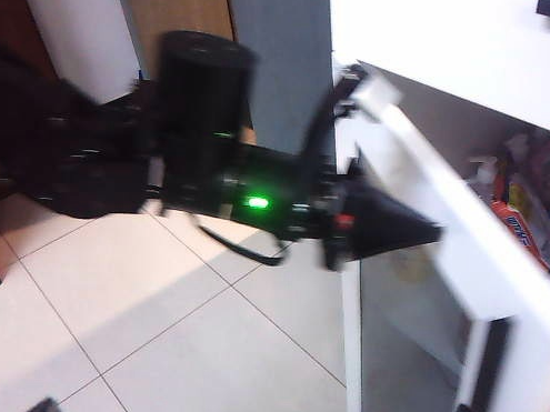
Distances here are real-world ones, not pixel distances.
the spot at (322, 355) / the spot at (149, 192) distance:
106.1 cm
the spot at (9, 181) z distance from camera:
31.2 cm
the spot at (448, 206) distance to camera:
36.5 cm
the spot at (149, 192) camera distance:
33.0 cm
